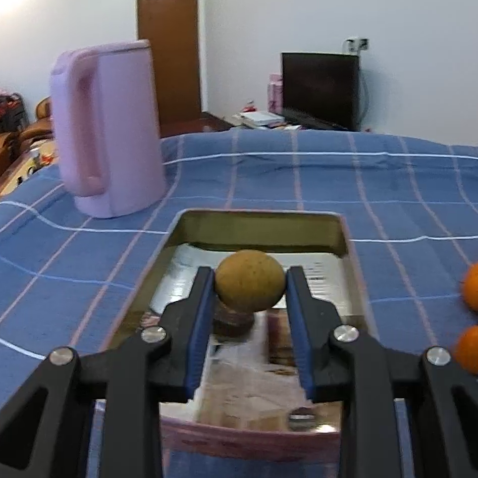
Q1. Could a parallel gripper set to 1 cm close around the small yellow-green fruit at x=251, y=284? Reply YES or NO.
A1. NO

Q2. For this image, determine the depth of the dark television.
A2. 177.1 cm

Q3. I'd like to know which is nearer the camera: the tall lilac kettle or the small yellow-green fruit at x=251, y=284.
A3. the small yellow-green fruit

